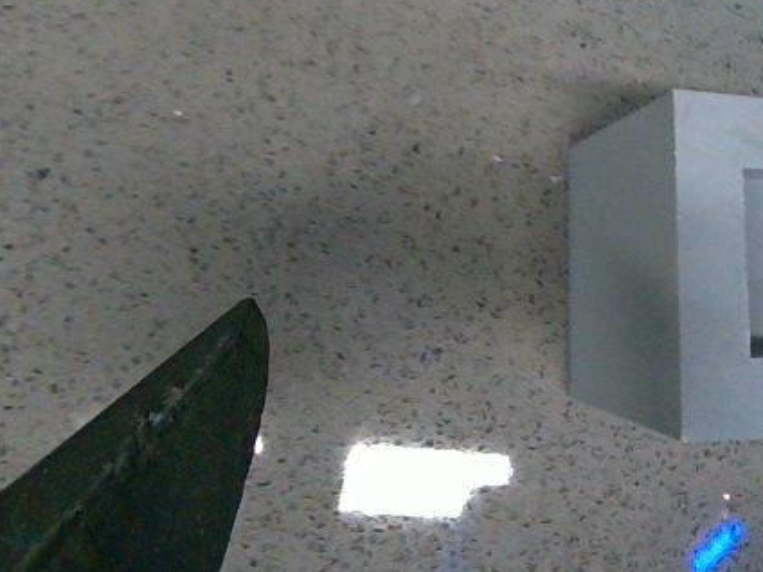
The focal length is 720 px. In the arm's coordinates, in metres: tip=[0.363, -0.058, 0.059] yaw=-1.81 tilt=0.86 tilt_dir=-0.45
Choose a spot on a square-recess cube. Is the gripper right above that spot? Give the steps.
Square-recess cube: at (673, 285)
Where the gripper would land: (403, 376)
Gap right in the image ≈ 0.056 m
Gap up in the image ≈ 0.020 m
Image right, in the arm's axes = (cos(yaw), sin(yaw)) = (cos(-1.81), sin(-1.81)) = (-0.237, -0.972)
Image up, in the arm's axes = (-sin(yaw), cos(yaw)) = (0.972, -0.237)
Move = gap right × image right + gap up × image up = 0.056 × (-0.237, -0.972) + 0.020 × (0.972, -0.237) = (0.006, -0.059) m
Goal = tip + move = (0.363, -0.058) + (0.006, -0.059) = (0.369, -0.117) m
Length of the move = √(0.006² + (-0.059)²) = 0.059 m
Lined up (within 0.02 m)? 0.059 ≥ 0.02, so no
